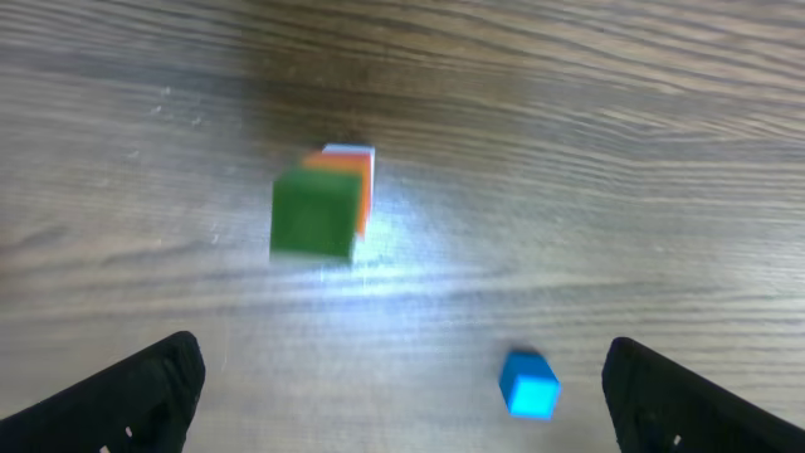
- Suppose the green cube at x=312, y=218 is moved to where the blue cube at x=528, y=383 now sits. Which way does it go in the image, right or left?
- Right.
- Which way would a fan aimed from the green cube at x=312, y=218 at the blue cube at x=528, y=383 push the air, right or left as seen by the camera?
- Right.
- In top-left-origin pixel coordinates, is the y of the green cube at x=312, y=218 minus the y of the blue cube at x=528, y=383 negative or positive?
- Negative.
